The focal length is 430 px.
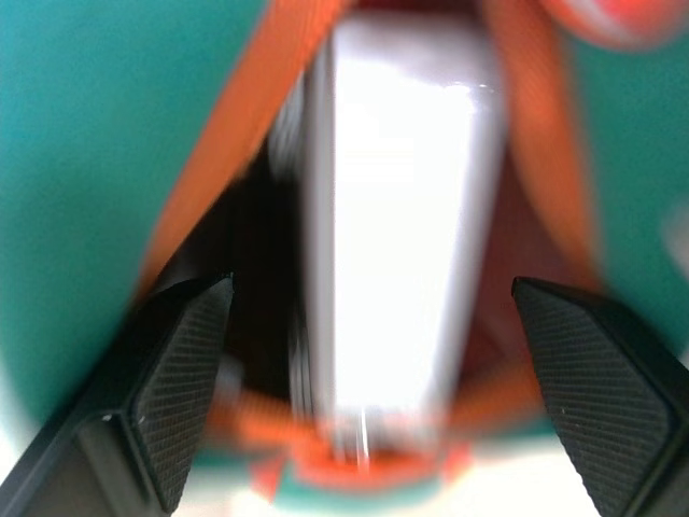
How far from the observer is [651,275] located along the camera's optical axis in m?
0.077

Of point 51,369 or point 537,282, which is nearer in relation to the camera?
point 51,369

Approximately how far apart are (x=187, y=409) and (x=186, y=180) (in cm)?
4.0

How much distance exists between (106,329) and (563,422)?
8.3cm

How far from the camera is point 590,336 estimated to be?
0.072m

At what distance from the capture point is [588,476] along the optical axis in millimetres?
73

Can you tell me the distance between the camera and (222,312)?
8.2 cm

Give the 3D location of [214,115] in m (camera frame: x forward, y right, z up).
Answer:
(0.068, -0.021, 0.023)

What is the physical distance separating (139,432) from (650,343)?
79mm

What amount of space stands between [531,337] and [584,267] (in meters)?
0.018

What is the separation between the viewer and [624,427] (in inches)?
2.57

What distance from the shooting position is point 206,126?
0.068 m

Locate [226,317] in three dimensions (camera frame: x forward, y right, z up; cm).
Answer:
(8.4, -2.3, -1.1)

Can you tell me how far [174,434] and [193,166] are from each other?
0.045 m

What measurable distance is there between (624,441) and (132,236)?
84mm

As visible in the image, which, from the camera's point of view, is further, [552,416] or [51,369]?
[552,416]

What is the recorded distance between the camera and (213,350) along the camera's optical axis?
0.258 feet

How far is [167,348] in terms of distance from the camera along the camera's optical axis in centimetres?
6.2

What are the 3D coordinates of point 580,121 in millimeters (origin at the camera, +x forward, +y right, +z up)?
(74, 42, 25)

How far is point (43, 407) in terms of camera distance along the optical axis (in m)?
0.059

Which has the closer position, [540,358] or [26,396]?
[26,396]
